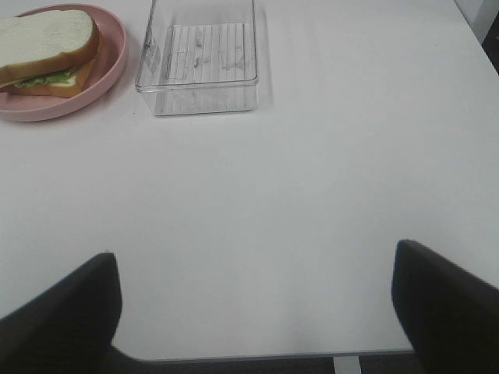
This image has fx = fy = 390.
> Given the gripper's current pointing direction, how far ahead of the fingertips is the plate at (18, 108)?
roughly 36.1 cm
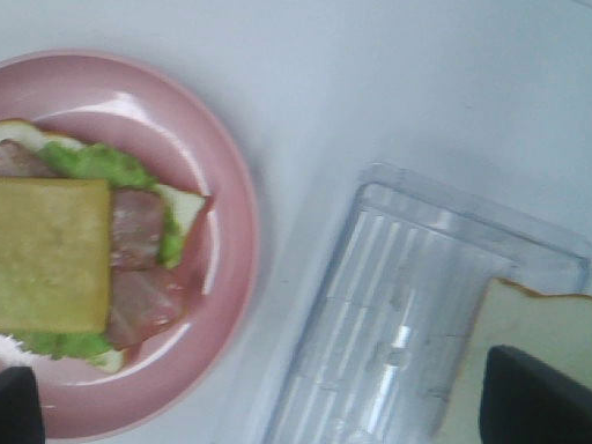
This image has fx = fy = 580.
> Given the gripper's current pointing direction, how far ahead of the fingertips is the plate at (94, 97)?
roughly 23.9 cm
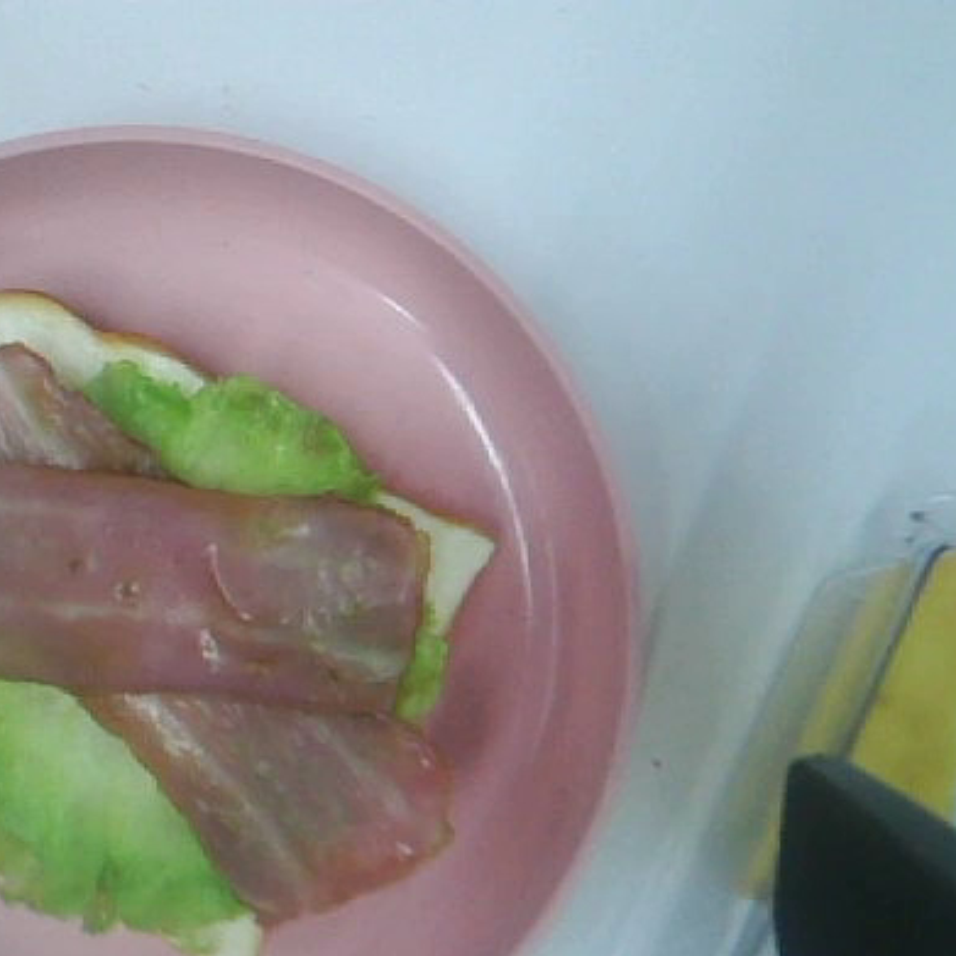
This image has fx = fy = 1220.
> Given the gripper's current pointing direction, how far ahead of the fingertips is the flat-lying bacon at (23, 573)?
roughly 12.1 cm
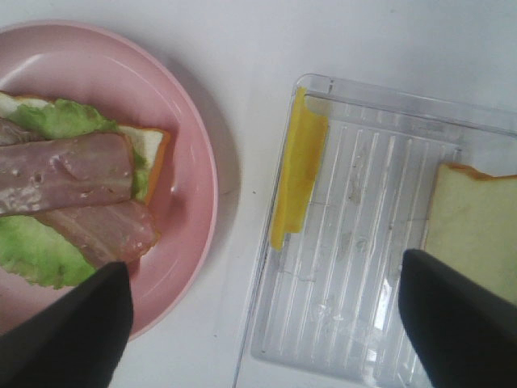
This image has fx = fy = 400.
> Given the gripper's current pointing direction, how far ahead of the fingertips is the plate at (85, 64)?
roughly 17.6 cm
